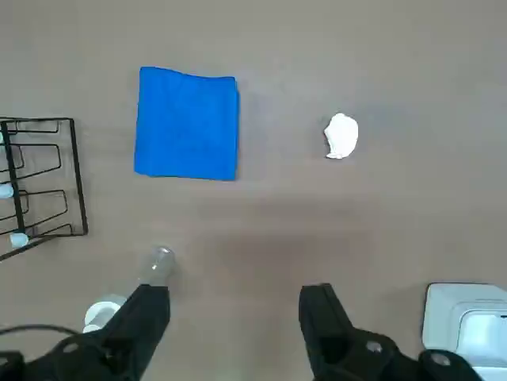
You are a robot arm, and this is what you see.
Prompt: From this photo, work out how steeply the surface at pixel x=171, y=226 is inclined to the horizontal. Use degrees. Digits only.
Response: 0

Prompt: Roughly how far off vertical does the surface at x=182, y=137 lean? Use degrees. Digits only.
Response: 87

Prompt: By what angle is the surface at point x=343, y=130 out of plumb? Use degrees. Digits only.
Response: 80

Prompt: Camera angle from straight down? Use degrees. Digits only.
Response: 9

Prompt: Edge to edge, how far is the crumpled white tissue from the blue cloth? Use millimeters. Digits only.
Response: 154

